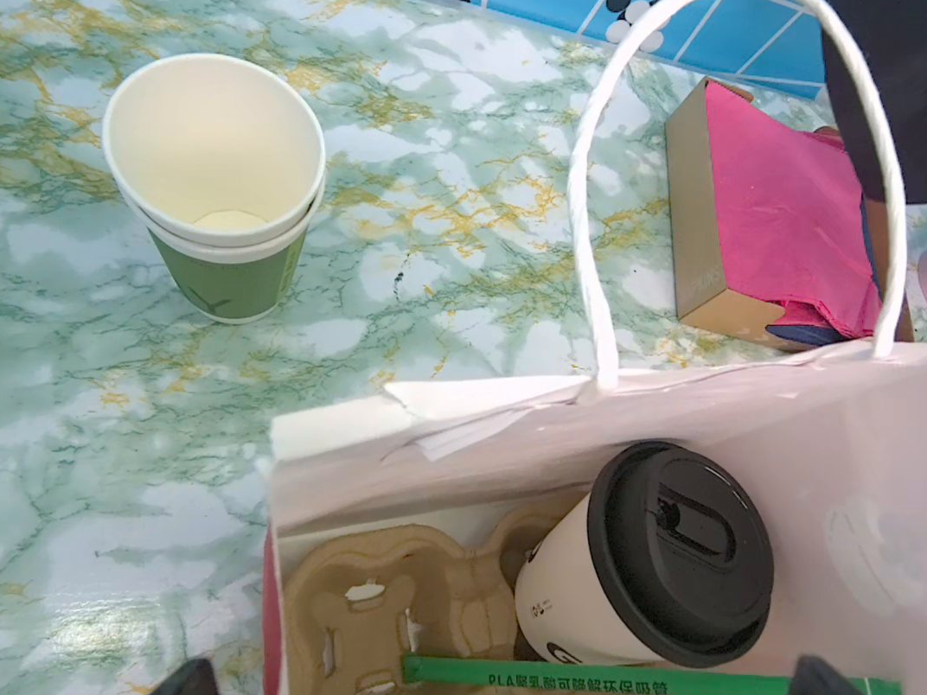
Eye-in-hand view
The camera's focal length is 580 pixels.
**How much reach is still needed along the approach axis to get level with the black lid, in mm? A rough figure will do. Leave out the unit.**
117

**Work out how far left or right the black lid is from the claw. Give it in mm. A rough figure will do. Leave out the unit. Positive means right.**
77

